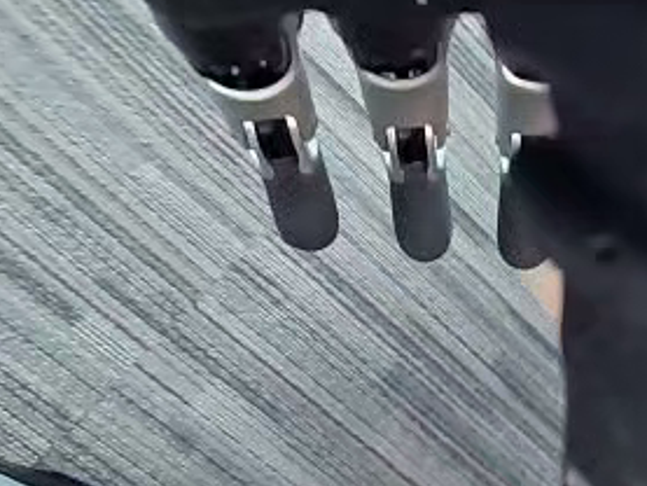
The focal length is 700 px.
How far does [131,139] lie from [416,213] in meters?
0.505

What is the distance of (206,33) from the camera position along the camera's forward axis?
0.333 feet

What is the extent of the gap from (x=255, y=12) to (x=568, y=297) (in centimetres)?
3.8

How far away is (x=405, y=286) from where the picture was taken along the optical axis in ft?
2.118

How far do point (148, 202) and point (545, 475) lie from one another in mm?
413

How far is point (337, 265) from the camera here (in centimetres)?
63.8

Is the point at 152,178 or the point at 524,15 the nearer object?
the point at 524,15

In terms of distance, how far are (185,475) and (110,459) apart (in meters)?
0.053

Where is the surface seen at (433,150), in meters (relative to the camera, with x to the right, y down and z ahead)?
(0.024, -0.020, 0.158)

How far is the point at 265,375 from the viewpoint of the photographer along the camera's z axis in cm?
60.0

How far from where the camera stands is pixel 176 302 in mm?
602

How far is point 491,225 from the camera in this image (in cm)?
68.2

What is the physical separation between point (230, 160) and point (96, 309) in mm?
159

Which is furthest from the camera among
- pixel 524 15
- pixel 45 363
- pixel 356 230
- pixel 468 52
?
pixel 468 52

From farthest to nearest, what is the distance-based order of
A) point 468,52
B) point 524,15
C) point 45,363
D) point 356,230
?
point 468,52, point 356,230, point 45,363, point 524,15

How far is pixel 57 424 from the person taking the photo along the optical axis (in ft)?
1.846

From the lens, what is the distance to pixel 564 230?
0.165ft

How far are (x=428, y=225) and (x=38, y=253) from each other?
0.491 m

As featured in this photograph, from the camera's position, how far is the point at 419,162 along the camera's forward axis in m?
0.160

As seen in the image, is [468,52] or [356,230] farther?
[468,52]

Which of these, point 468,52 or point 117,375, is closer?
point 117,375

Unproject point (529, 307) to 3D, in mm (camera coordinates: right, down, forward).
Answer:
(196, 57, 667)

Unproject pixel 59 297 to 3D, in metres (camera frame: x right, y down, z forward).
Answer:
(-0.186, 0.045, 0.587)
